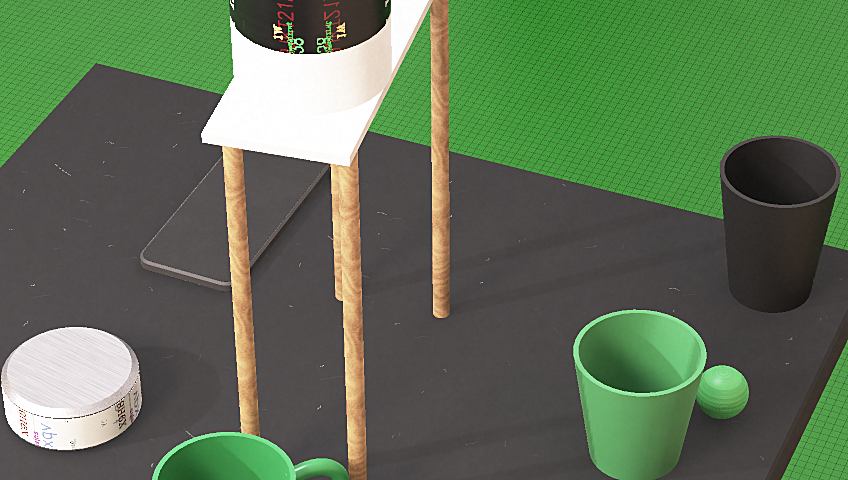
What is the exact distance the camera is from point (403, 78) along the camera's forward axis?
3457 mm

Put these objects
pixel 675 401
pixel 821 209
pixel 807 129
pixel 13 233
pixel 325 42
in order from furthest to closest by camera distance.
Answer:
pixel 807 129
pixel 13 233
pixel 821 209
pixel 675 401
pixel 325 42

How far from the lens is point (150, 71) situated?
3474 millimetres

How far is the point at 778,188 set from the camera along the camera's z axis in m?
1.80

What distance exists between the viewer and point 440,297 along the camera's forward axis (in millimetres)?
1783

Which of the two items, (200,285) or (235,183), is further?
(200,285)

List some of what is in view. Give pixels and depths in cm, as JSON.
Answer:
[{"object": "ball", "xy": [722, 392], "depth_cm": 169.4}, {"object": "phone", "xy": [205, 225], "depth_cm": 186.0}]

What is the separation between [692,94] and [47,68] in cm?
81.1

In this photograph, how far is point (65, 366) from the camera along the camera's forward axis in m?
1.71

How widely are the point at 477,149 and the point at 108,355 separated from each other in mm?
1655

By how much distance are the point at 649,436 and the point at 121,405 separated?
32.4cm

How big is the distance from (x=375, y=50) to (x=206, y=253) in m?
0.38

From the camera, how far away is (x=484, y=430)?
170.9cm

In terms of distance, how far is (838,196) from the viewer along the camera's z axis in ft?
10.70

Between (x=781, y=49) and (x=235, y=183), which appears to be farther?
(x=781, y=49)

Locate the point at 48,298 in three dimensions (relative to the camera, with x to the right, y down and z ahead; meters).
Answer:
(-0.247, 0.038, 1.813)

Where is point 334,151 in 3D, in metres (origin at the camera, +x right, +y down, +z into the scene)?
(-0.048, -0.047, 1.469)

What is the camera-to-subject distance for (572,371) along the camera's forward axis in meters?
1.75
